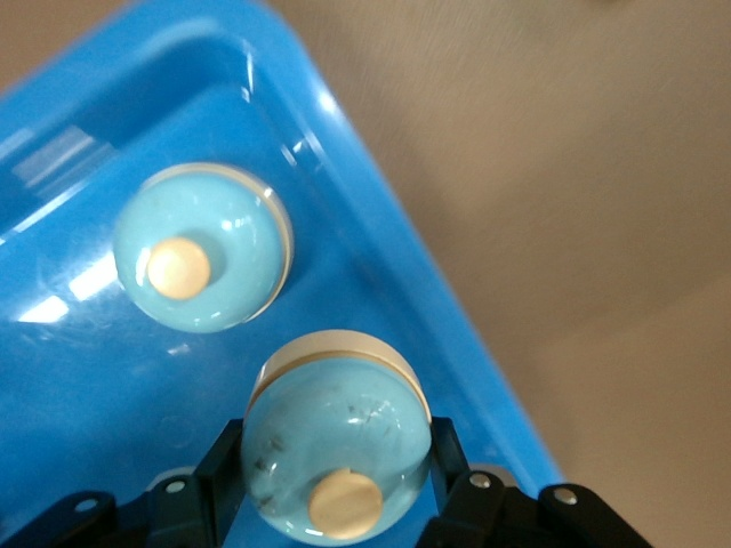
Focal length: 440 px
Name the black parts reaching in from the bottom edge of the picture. Gripper fingers
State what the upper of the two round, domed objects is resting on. A blue tray
how far away is the spot at 475,199 from the camera in this shot
Use centimetres. Roughly is fine. 18 centimetres
What depth would a depth sensor at the camera report for the pale blue bell at 337,445 in centimetres? Roughly is fine. 12 centimetres
Which of the spot at 97,410 or the spot at 692,38 is the shorter distance from the camera? the spot at 692,38
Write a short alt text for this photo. A black gripper is positioned around one of two pale blue, bell-like domes with gold-coloured knobs on a blue tray.
